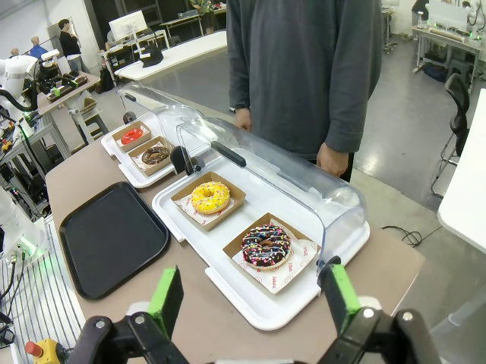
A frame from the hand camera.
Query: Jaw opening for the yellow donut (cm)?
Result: 9.3 cm
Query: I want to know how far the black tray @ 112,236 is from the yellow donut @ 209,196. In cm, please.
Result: 27.6 cm
